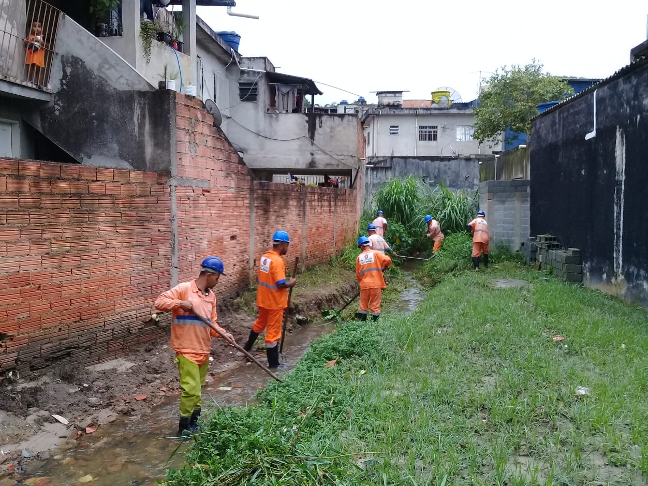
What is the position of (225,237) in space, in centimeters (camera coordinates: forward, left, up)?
(914, 171, 10)

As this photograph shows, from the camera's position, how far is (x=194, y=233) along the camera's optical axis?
26.7 ft

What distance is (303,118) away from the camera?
54.4ft

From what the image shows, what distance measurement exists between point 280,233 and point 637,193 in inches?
230

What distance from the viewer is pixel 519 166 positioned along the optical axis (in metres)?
16.2

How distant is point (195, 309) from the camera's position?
4.87 meters

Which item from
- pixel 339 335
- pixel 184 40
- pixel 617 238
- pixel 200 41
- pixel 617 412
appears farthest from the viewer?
pixel 200 41

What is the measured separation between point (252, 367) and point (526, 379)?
12.6 ft

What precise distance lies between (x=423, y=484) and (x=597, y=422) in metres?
1.63

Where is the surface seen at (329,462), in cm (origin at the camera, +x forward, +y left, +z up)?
(335, -4, -140)

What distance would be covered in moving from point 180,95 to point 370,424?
5620 mm

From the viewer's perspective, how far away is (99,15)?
957 cm

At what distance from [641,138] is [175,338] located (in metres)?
7.80

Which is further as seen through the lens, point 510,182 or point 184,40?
point 510,182

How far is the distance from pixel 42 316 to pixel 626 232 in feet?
28.9

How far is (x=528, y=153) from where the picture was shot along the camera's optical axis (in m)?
15.4

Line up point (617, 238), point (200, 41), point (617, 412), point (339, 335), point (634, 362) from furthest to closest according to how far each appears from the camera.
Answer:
point (200, 41), point (617, 238), point (339, 335), point (634, 362), point (617, 412)

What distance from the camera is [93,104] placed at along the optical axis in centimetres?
796

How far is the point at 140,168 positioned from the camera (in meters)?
7.61

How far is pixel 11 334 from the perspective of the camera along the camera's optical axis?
5256 millimetres

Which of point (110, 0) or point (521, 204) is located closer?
point (110, 0)

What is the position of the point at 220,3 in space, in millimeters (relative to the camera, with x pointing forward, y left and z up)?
(12721, 2511, 5785)
